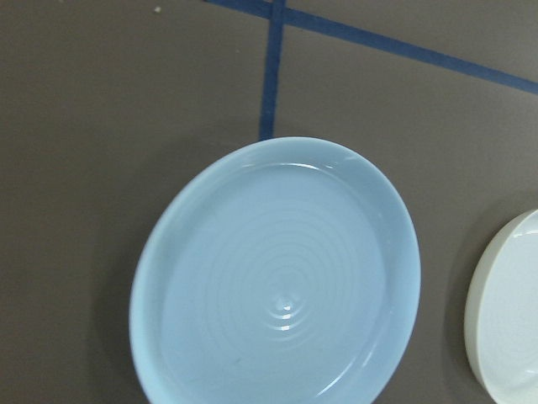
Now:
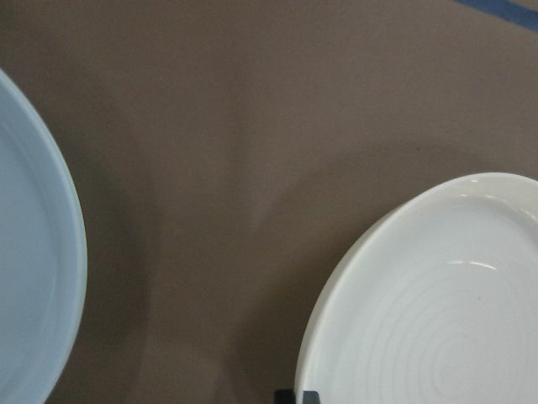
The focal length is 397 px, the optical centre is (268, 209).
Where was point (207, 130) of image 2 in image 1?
[397, 167]
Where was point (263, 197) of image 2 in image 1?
[426, 206]
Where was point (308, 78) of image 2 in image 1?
[449, 127]
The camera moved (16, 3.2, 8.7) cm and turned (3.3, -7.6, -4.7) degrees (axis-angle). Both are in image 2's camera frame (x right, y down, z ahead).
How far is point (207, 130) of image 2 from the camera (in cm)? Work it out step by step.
Match in image 1: (397, 167)
Lens distortion: small
Corrected for the turn = (397, 167) rotated by (-3.3, 7.6, 4.7) degrees = (460, 202)
Disparity in x = 460 - 207 = 253 px
Pixels from centre = 460 - 268 = 192 px
Depth = (focal length * move right - pixels from centre * move ahead) / disparity = (397 * 16 - 192 * 8.7) / 253 = (6352 - 1670.4) / 253 = 4681.6 / 253 = 18.5 cm
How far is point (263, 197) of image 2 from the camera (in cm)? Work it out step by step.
Match in image 1: (426, 206)
Lens distortion: small
Corrected for the turn = (426, 206) rotated by (-3.3, 7.6, 4.7) degrees = (490, 246)
Disparity in x = 490 - 263 = 227 px
Pixels from centre = 490 - 268 = 222 px
Depth = (focal length * move right - pixels from centre * move ahead) / disparity = (397 * 16 - 222 * 8.7) / 227 = (6352 - 1931.4) / 227 = 4420.6 / 227 = 19.5 cm
